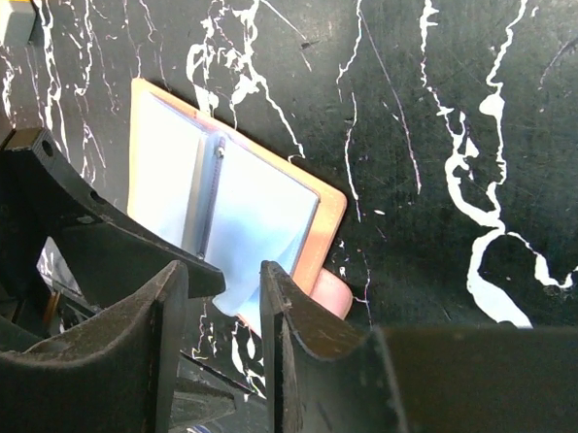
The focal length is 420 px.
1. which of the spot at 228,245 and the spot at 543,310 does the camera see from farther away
spot at 228,245
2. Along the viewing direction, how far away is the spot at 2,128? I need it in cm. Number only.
44.7
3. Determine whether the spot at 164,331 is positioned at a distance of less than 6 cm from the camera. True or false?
False.
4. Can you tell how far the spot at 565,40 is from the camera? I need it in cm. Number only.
12.9
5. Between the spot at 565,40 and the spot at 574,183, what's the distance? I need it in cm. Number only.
4.2
